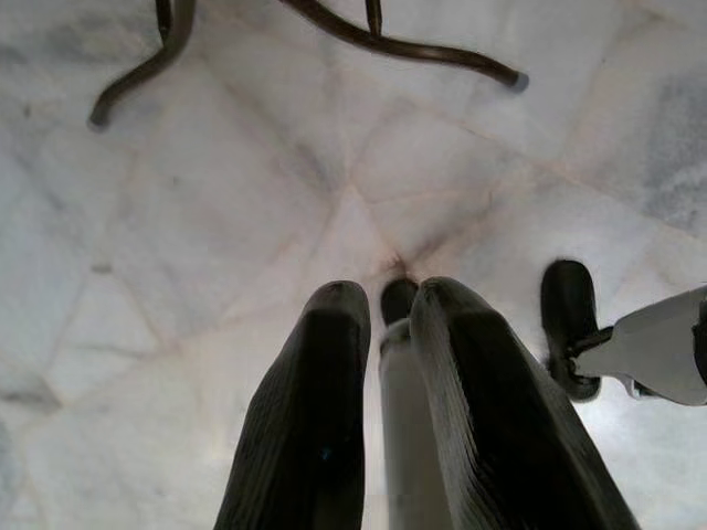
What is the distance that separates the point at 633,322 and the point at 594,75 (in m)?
0.37

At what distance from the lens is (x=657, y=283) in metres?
0.62

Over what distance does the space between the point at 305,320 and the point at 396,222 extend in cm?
57.2

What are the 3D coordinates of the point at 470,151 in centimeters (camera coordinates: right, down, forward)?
(16.1, -15.9, 63.4)

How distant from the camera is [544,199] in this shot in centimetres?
62.7

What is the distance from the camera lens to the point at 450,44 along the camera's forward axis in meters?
0.63

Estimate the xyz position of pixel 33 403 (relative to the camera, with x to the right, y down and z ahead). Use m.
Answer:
(-0.513, 0.222, 0.708)

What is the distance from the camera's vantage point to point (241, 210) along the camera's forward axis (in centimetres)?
66.5

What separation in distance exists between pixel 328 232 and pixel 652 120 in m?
0.48

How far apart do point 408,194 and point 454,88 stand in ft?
0.54

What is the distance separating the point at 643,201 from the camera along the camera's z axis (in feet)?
2.02

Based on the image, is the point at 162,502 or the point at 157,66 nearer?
the point at 157,66

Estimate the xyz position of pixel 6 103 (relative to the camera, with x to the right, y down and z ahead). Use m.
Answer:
(-0.574, -0.264, 0.731)

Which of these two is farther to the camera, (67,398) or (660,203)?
(67,398)

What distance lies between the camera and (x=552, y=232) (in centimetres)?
62.7

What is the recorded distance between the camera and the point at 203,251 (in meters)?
0.67

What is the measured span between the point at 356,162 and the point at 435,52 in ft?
0.62

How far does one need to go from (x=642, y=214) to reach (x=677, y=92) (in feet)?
0.57

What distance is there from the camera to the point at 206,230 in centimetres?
67.1

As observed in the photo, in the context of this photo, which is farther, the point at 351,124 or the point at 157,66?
the point at 351,124

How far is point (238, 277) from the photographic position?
667mm
